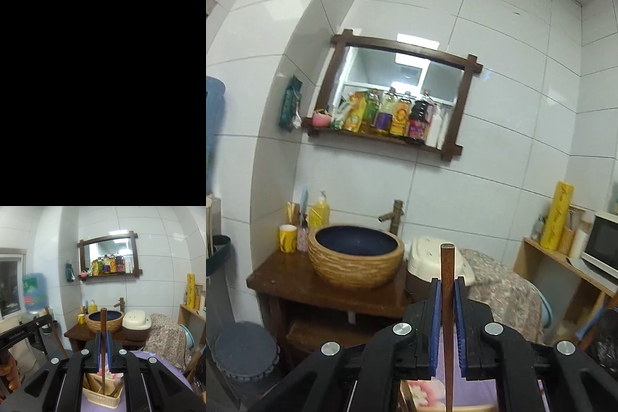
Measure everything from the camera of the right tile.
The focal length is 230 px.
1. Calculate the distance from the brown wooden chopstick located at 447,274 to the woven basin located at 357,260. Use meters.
0.644 meters
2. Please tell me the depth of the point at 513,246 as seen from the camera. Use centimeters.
124.5 centimeters
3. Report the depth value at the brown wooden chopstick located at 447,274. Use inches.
4.5 inches
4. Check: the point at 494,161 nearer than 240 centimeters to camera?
yes
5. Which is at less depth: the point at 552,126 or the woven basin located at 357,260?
the woven basin located at 357,260
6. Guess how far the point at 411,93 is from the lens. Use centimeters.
100.9 centimeters
